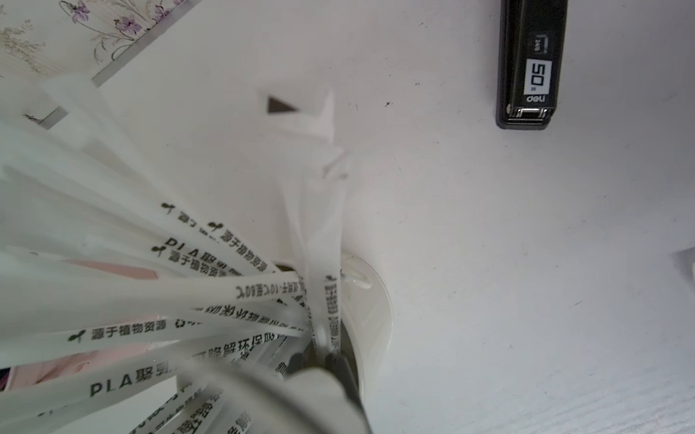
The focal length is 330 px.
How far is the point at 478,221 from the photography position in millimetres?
239

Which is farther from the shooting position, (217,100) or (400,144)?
(217,100)

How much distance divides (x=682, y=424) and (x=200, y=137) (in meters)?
0.388

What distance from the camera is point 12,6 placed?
26.3cm

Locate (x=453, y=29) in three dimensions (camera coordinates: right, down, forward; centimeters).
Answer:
(8.1, -13.7, 24.8)

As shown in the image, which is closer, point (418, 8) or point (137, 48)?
point (418, 8)

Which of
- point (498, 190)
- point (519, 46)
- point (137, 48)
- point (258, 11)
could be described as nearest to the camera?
point (519, 46)

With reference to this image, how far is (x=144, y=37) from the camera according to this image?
34.0 cm

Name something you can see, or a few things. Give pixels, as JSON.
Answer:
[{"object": "straws", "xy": [167, 298]}]

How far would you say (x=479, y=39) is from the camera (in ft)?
0.798

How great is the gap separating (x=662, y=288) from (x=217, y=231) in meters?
0.258

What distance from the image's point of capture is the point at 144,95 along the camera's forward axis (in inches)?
12.43

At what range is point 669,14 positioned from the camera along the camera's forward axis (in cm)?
21.7

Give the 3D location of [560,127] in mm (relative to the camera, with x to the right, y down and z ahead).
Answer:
(144, -58, 229)

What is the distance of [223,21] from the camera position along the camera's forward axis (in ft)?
0.977

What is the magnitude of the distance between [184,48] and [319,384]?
33.7cm

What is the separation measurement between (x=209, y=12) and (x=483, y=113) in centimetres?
27.2

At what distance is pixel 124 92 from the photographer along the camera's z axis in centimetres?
32.2
